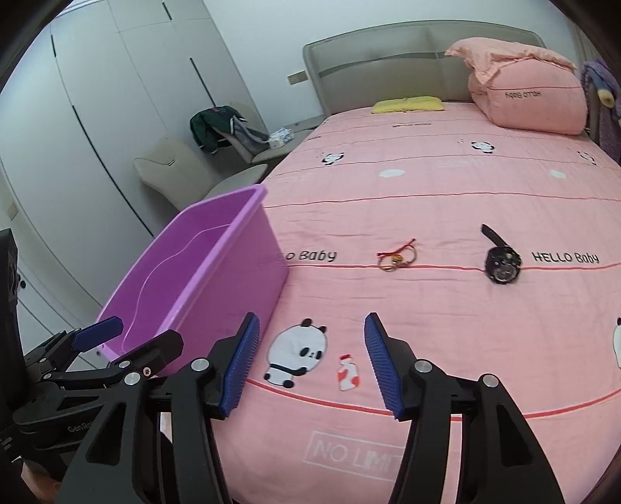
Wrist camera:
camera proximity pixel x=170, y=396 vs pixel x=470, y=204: pixel x=170, y=396
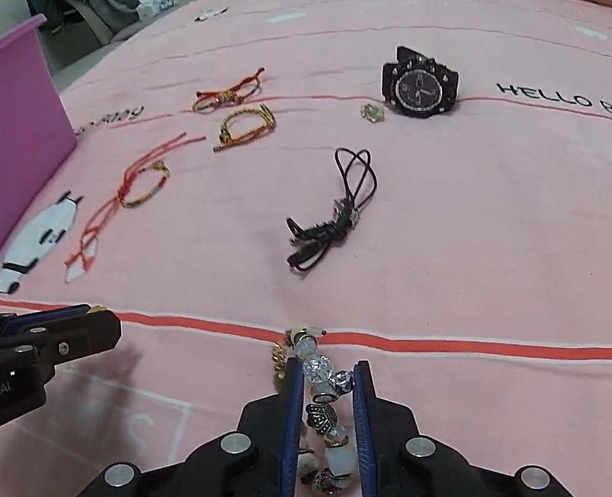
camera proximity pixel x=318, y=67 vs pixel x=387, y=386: pixel x=387, y=386
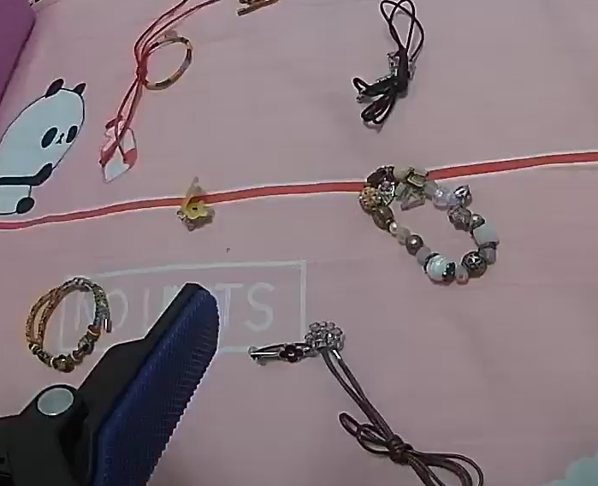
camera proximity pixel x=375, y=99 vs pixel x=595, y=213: pixel x=595, y=213
